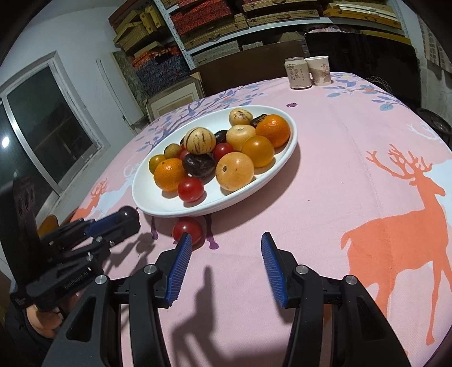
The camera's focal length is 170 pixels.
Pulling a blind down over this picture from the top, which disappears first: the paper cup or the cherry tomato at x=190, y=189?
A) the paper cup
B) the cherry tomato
A
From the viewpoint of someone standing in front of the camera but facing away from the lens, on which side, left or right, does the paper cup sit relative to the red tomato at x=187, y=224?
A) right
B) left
A
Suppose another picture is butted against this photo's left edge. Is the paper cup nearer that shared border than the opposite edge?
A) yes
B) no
B
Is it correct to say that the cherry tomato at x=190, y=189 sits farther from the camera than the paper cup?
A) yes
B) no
B
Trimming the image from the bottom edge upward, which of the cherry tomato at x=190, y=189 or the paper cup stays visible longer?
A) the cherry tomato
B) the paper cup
B
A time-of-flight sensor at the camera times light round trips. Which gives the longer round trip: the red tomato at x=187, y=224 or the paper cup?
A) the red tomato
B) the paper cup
B
